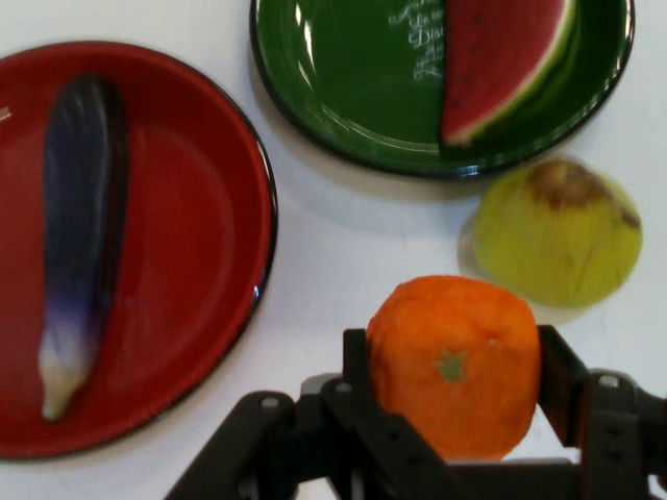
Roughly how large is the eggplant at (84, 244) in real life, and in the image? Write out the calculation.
Physical size ≈ 17.9 cm
Edge pixels: (81, 385), (88, 75)
Size in pixels = √((88 − 81)² + (385 − 75)²) = 310 px
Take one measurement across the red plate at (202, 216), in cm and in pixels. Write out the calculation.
Physical size ≈ 21.8 cm
Edge pixels: (138, 47), (138, 426)
Size in pixels = 426 − 47 = 379 px
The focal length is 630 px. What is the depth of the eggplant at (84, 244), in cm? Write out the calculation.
Depth = focal length × physical size ÷ size in pixels = 630 × 17.9 ÷ 310 = 36.4 cm
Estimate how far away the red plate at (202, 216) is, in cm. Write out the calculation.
Depth = focal length × physical size ÷ size in pixels = 630 × 21.8 ÷ 379 = 36.2 cm
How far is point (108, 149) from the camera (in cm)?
35.4
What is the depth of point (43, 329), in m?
0.362
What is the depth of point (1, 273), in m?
0.374
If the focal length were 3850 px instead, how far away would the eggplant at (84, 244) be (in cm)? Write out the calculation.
Depth = focal length × physical size ÷ size in pixels = 3850 × 17.9 ÷ 310 = 222.3 cm
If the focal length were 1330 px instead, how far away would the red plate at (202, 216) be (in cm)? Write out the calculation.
Depth = focal length × physical size ÷ size in pixels = 1330 × 21.8 ÷ 379 = 76.5 cm
